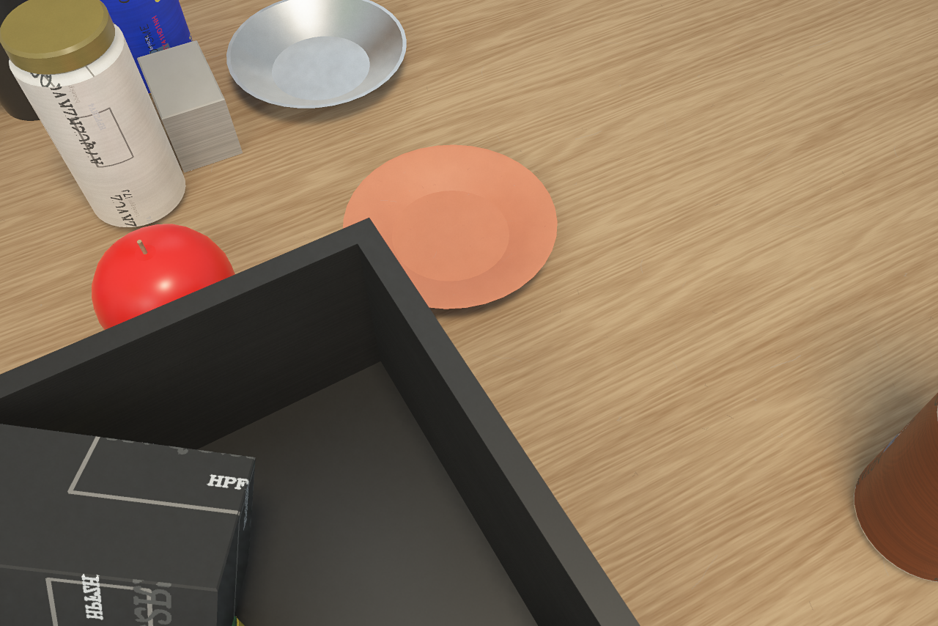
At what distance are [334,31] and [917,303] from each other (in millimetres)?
498

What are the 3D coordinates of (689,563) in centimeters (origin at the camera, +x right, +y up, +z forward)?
(12.0, -13.6, 44.2)

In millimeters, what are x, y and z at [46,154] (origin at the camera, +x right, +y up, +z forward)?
(-324, 122, 624)

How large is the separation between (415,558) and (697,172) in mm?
350

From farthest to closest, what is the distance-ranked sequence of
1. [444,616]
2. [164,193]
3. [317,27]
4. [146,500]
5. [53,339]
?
[317,27] → [164,193] → [53,339] → [444,616] → [146,500]

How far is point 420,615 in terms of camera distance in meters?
0.42

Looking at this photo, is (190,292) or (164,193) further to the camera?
(164,193)

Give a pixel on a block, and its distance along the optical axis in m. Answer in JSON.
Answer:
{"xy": [190, 105], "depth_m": 0.572}

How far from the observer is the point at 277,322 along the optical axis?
430mm

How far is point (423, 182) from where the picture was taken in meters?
0.59

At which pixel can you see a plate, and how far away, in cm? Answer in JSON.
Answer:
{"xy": [459, 221], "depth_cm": 57.5}

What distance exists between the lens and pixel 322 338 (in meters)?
0.46

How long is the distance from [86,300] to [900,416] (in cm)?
52.5

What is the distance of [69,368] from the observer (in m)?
0.38

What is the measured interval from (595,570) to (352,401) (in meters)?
0.22

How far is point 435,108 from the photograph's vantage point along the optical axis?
648 millimetres

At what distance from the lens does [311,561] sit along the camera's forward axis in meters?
0.44

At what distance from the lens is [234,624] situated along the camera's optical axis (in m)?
0.39

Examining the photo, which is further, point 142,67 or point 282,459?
point 142,67
